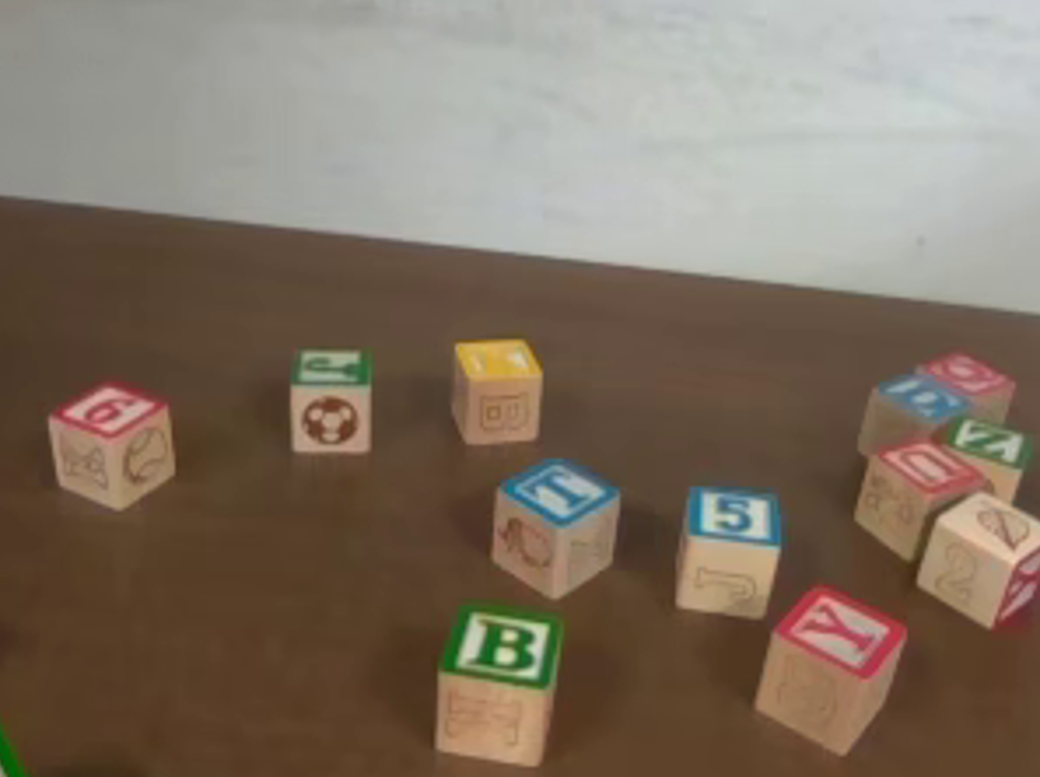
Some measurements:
**The yellow-topped cube at (498, 369) vs the green-faced block at (509, 638), which is nearer the lens?**
the green-faced block

**How much jaw opening does the yellow-topped cube at (498, 369) require?**
1.4in

